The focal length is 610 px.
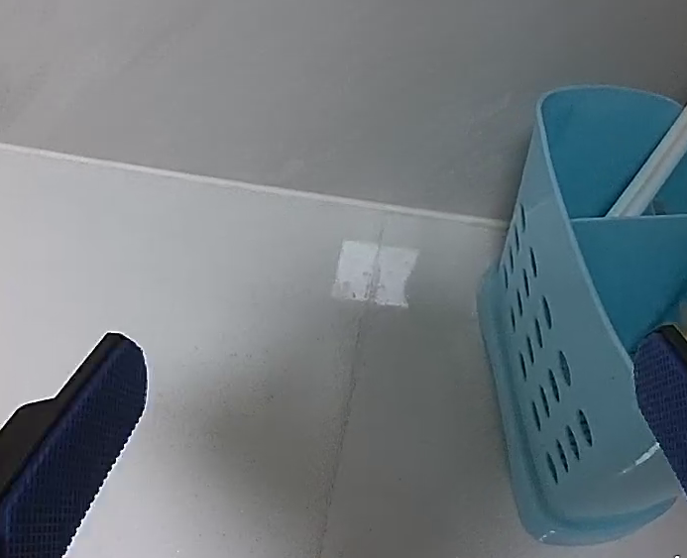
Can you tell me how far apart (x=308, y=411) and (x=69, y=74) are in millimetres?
234

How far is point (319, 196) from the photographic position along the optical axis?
1.200 feet

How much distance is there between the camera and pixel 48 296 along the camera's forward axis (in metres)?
0.316

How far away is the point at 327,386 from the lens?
295 millimetres

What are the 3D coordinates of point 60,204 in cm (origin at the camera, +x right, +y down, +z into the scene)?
(-17.9, -4.1, 35.5)

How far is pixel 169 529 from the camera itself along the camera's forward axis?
24.9cm

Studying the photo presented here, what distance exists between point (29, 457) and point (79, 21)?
0.943ft

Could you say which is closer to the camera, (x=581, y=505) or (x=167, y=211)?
(x=581, y=505)

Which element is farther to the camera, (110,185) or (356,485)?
(110,185)

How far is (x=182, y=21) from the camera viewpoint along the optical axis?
0.928 ft

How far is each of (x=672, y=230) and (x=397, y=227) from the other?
17.7 cm

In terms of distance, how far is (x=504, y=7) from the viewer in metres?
0.248

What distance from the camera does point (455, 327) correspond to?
1.038 feet

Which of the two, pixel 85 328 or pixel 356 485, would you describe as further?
pixel 85 328

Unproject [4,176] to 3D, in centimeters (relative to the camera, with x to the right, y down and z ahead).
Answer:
(-23.1, -6.0, 36.5)

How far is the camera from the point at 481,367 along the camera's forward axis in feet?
0.993

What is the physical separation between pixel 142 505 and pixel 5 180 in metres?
0.240

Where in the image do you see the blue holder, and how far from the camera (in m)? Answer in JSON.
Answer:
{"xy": [552, 347], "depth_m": 0.217}
